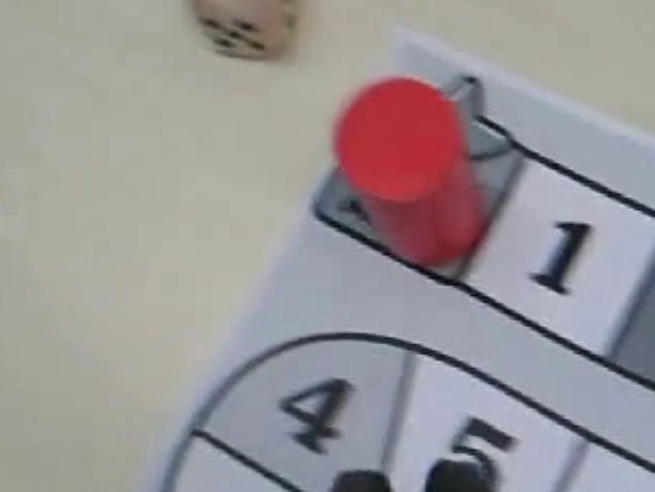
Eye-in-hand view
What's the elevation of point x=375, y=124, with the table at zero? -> Its height is 2.2 in.
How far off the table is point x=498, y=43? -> Its height is 0.0 in.
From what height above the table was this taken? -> It's 11.8 in up.
